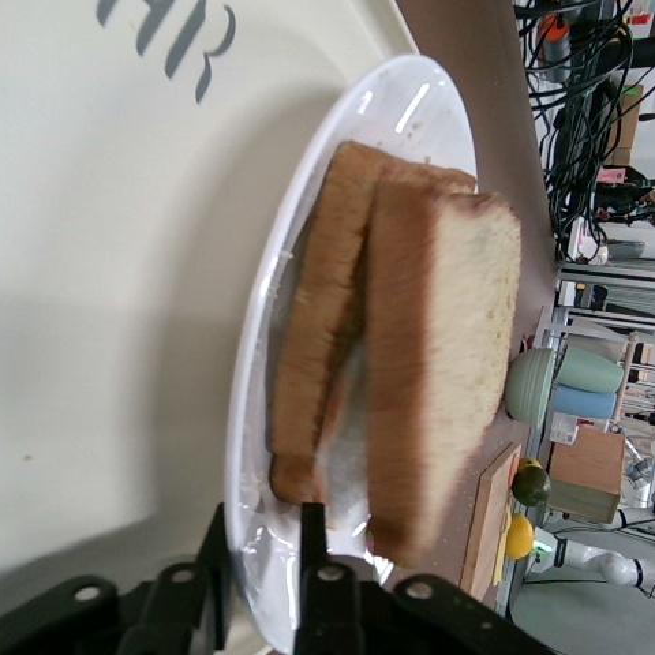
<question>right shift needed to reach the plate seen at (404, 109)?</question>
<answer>yes</answer>
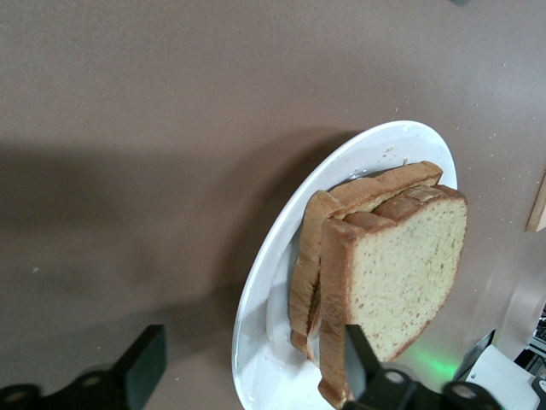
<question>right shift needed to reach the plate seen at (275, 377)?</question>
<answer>yes</answer>
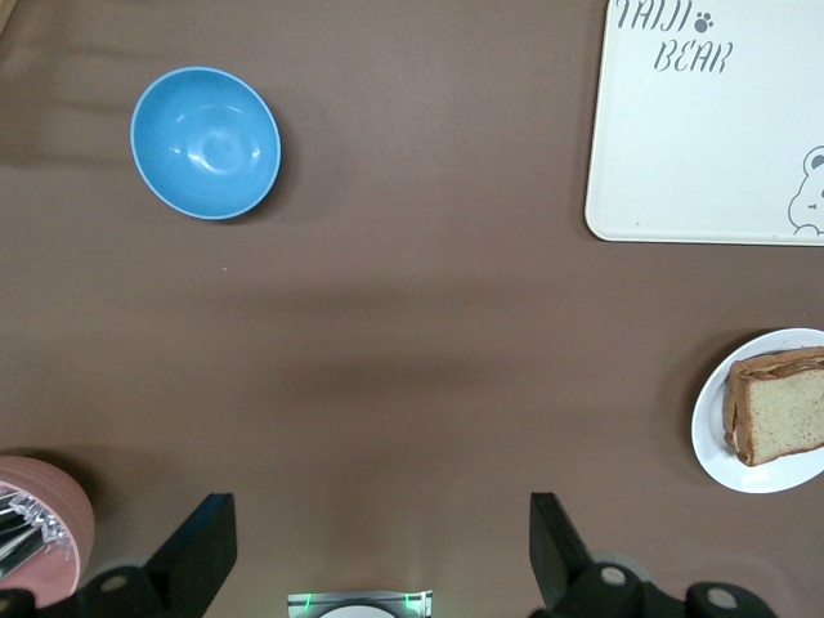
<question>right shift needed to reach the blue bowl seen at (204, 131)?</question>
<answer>no</answer>
